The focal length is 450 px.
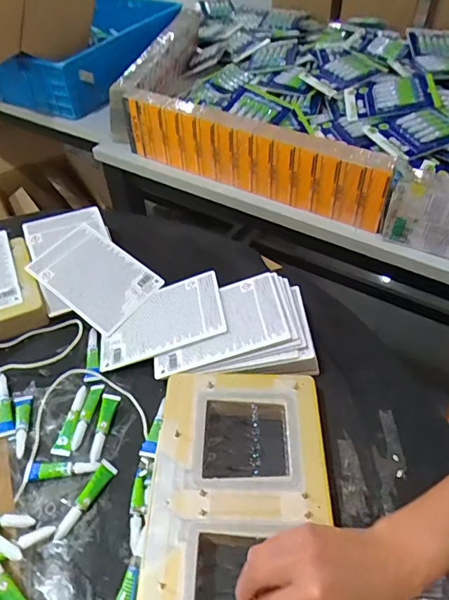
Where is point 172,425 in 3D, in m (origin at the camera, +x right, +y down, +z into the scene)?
(-0.055, 0.133, 0.473)

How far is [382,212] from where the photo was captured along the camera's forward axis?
0.695m

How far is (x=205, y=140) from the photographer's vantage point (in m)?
0.787

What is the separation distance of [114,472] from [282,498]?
0.590 feet

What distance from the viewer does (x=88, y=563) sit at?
1.378 feet

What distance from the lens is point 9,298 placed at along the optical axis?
0.602 m

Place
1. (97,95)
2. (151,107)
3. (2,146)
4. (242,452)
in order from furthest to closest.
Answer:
(2,146), (97,95), (151,107), (242,452)

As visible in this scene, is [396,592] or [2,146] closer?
[396,592]

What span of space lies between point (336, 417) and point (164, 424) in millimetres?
198

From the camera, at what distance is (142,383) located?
1.800 feet

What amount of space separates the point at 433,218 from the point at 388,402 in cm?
28.4

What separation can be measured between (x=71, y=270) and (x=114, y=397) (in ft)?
0.680

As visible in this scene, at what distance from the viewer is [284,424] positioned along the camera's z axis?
48.3 centimetres

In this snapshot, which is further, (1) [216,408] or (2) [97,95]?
(2) [97,95]

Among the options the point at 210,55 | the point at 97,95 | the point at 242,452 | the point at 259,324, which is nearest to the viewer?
the point at 242,452

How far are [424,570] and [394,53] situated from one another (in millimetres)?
1017

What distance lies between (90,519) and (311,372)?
0.289 metres

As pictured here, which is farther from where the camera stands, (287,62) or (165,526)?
(287,62)

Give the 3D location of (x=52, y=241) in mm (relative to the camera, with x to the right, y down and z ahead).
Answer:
(-257, -87, 665)

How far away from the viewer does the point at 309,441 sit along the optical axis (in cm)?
46.6

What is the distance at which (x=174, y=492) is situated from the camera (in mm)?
426

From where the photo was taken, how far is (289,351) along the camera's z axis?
0.519 meters

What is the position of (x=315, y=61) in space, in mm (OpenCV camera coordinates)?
(220, -577, 1080)
